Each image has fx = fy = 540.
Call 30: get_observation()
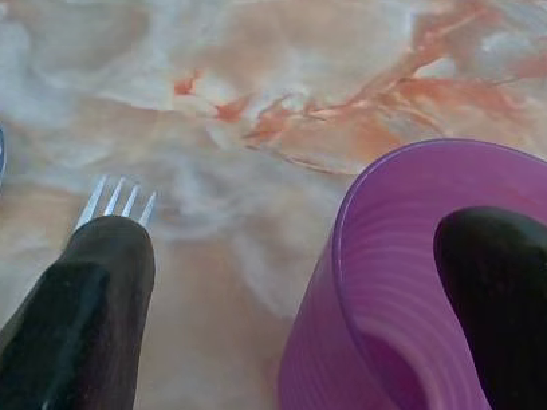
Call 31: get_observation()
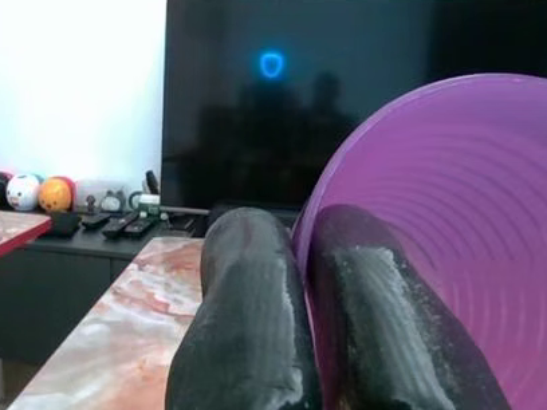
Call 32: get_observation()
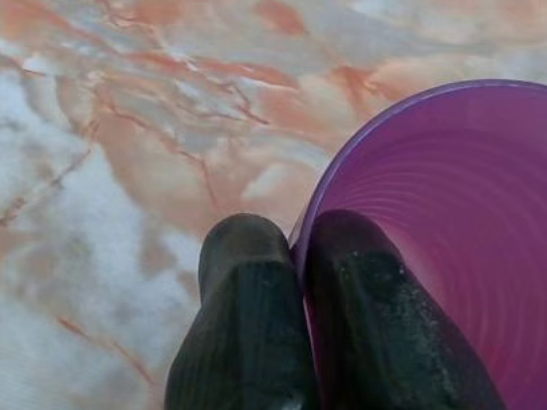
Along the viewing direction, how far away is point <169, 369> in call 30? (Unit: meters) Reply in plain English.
Relative to the camera, point <169, 369> in call 30 sits at a depth of 0.163 metres.
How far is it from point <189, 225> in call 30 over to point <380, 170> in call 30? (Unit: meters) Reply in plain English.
The 3D distance between point <189, 225> in call 30 and point <380, 170> in call 30 comes to 0.097 metres.
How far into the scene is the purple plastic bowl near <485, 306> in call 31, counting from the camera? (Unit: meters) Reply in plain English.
The purple plastic bowl near <485, 306> in call 31 has a depth from the camera of 0.143 metres.
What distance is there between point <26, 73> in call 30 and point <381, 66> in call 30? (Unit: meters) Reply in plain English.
The real-world distance between point <26, 73> in call 30 and point <381, 66> in call 30 is approximately 0.168 metres.
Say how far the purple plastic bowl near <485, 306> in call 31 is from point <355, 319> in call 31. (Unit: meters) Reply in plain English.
The straight-line distance between the purple plastic bowl near <485, 306> in call 31 and point <355, 319> in call 31 is 0.089 metres.
